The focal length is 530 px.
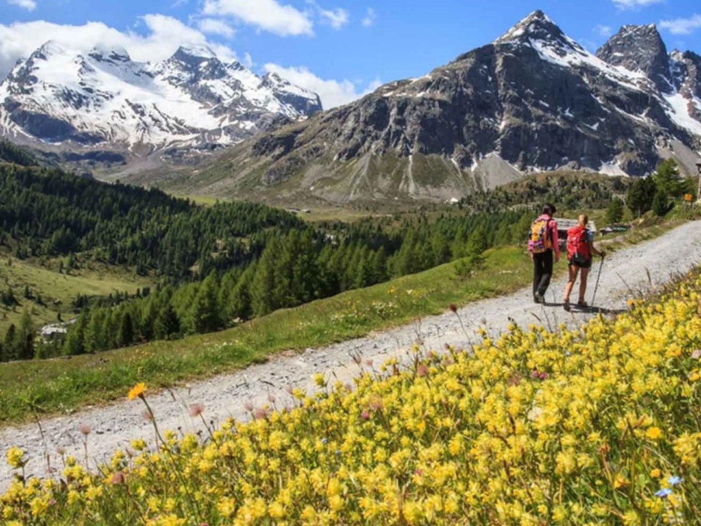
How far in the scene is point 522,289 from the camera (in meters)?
23.2

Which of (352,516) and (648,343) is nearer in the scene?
(352,516)

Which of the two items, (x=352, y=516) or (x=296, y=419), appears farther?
(x=296, y=419)

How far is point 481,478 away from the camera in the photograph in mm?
2974

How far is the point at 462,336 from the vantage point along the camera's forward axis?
14.6 m

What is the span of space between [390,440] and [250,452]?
3.72 feet

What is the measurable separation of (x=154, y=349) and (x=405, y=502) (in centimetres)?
2783

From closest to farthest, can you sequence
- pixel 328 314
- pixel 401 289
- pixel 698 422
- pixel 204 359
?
pixel 698 422, pixel 204 359, pixel 328 314, pixel 401 289

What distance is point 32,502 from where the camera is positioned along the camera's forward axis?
13.2 ft

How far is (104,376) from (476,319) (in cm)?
1101

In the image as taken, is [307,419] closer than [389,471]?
No

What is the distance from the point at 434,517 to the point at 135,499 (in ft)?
10.6

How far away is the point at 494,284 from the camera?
2384cm

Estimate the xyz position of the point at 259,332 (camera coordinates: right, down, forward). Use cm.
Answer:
(-337, 258, 1959)

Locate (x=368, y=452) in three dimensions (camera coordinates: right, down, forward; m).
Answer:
(0.13, 1.41, 3.98)

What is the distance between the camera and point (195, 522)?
12.4 ft

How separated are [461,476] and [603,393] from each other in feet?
3.86

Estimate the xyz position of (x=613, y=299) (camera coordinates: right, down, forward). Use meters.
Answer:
(8.69, 1.22, 17.96)

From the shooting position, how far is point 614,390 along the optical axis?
3567mm

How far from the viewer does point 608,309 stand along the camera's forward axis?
16.0 meters

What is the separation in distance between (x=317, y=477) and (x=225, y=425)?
8.09ft

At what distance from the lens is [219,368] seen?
1512cm

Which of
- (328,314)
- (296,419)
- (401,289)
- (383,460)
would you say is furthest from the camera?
(401,289)
